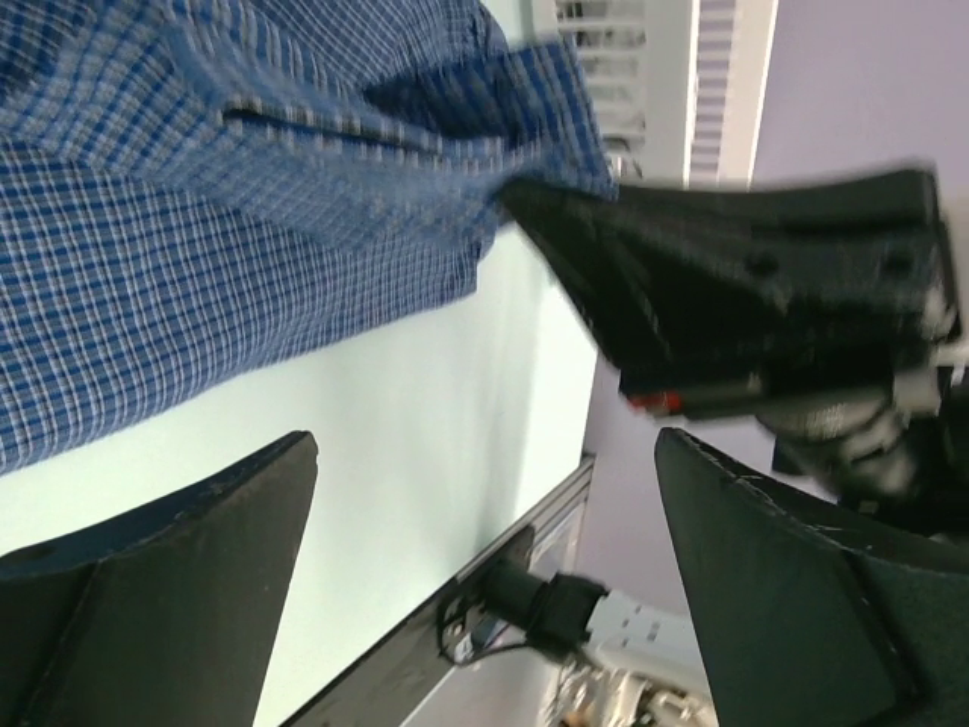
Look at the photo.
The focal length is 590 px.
Give the lateral move that would center the gripper on the plaid. Answer in millimetres. 120 millimeters left
What is the projected distance from the fingertips to the plaid along the approach direction in millimetres? 121 millimeters
